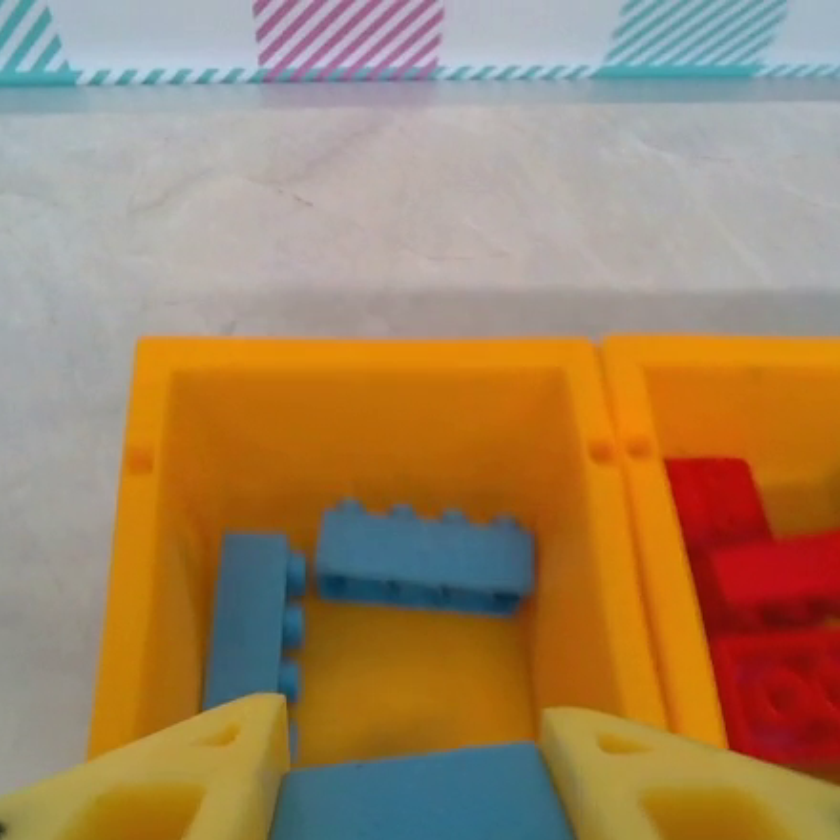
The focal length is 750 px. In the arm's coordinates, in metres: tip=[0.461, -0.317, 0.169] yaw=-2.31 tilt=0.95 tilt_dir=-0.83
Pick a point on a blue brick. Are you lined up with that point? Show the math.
Blue brick: at (419, 827)
Going straight down, the gripper lands at: (423, 744)
Error right in the picture ≈ -0.002 m
Error up in the picture ≈ -0.010 m
Picture right, in the arm's axes = (cos(yaw), sin(yaw)) = (cos(-2.31), sin(-2.31)) = (-0.674, -0.739)
Picture up, in the arm's axes = (-sin(yaw), cos(yaw)) = (0.739, -0.674)
Move = error right × picture right + error up × picture up = -0.002 × (-0.674, -0.739) + (-0.010) × (0.739, -0.674) = (-0.006, 0.008) m
New position = tip + move = (0.461, -0.317) + (-0.006, 0.008) = (0.455, -0.309) m
Length of the move = √((-0.006)² + 0.008²) = 0.010 m
Lined up (within 0.02 m)? 0.010 < 0.02, so yes
